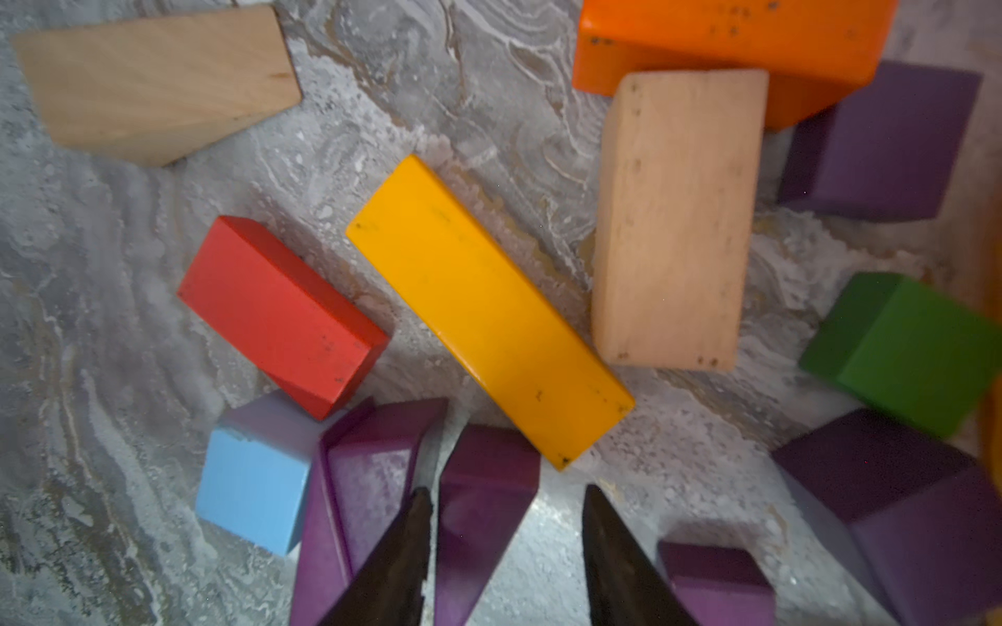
If a horizontal line sweeps down the photo from its top edge, which would it touch first, the blue block at [266, 435] or the purple brick at [874, 151]?
the purple brick
If the frame were rotated by one half-turn, where would the red block at [252, 288] sit relative to the purple brick at [874, 151], left or right?
right
To check whether a tray fits between them, you run a ruler from the purple brick at [874, 151] toward the blue block at [266, 435]. Which way in the picture does it point, right or left?
left
